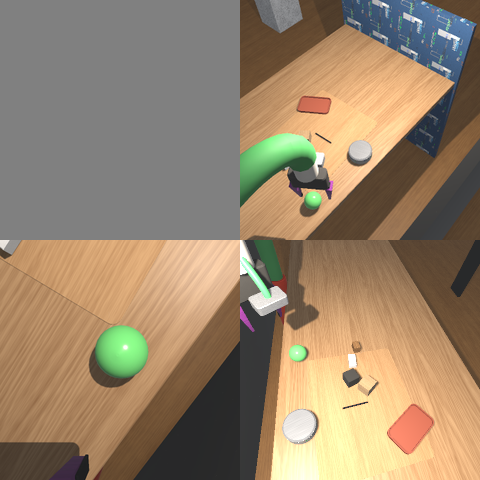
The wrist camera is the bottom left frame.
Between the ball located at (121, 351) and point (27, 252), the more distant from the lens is point (27, 252).
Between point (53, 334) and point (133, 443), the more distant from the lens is point (133, 443).
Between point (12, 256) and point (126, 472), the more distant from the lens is point (126, 472).
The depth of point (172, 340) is 24cm.
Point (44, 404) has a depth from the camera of 28cm.
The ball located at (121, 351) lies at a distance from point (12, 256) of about 18cm.
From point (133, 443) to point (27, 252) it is 89cm.
